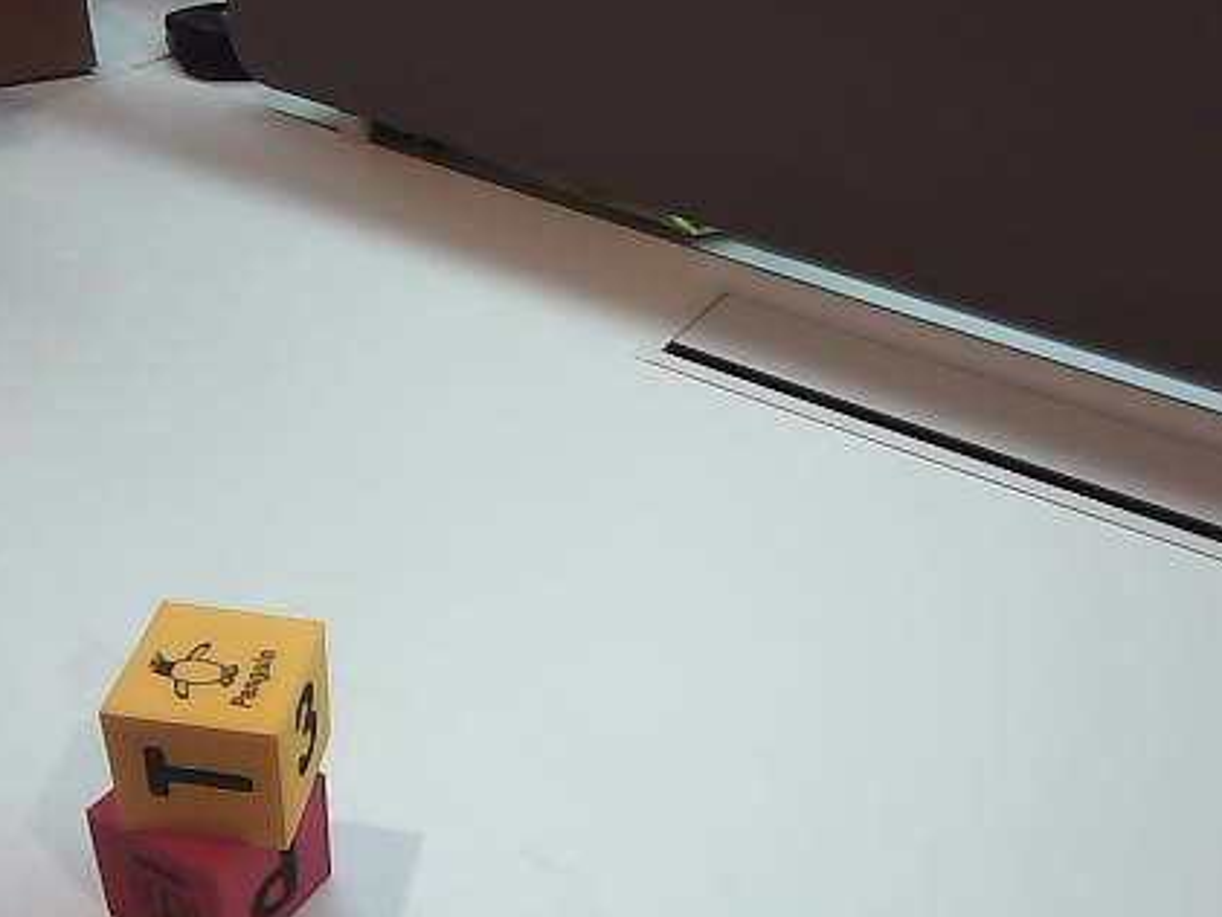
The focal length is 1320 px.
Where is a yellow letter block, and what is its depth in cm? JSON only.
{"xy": [213, 718], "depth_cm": 36.3}
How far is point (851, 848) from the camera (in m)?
0.482
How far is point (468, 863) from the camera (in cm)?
45.8
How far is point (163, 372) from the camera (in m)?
0.677
